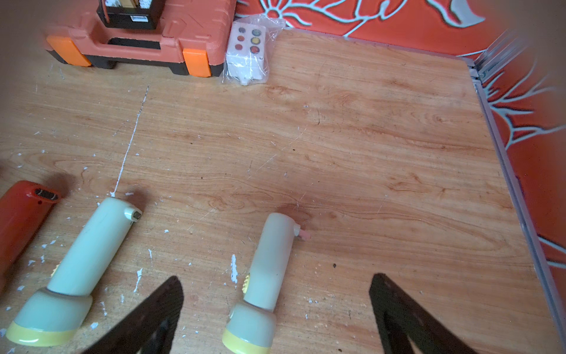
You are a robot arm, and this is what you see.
| estimated depth of the pale flashlight near (270, 260) | 20.4 cm. |
| lateral move to align with the pale flashlight near (270, 260) | Left by 0.8 cm. |
